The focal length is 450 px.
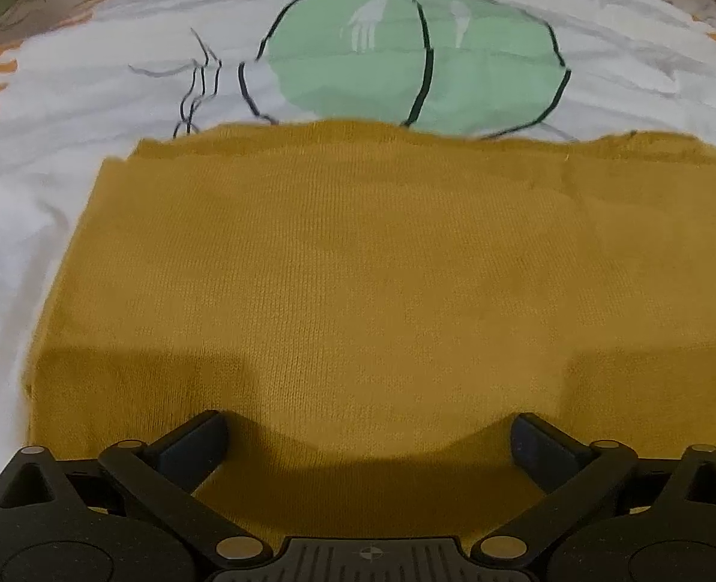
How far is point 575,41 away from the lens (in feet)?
0.916

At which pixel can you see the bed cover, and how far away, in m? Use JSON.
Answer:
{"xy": [45, 112], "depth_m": 0.277}

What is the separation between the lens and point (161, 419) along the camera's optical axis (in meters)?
0.134

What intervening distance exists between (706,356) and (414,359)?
0.120 meters

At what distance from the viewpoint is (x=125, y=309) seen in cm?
15.2

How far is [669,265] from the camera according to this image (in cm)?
16.0

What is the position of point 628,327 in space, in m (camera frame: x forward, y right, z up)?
(0.145, 0.100, -0.013)

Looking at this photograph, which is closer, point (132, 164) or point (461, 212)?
point (461, 212)

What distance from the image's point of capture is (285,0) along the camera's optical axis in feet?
1.011

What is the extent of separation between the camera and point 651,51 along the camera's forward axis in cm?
29.6

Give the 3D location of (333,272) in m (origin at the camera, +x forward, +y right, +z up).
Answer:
(0.162, -0.009, 0.007)

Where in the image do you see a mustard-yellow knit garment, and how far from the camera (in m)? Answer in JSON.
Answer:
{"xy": [375, 286], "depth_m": 0.158}

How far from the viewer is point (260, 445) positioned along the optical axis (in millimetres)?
130

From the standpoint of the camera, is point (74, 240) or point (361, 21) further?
point (361, 21)

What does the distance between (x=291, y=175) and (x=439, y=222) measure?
70 millimetres

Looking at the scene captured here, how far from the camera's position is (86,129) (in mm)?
253

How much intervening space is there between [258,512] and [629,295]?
0.504 feet

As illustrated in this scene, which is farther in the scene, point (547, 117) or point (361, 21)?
point (361, 21)

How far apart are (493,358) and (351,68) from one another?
8.50 inches
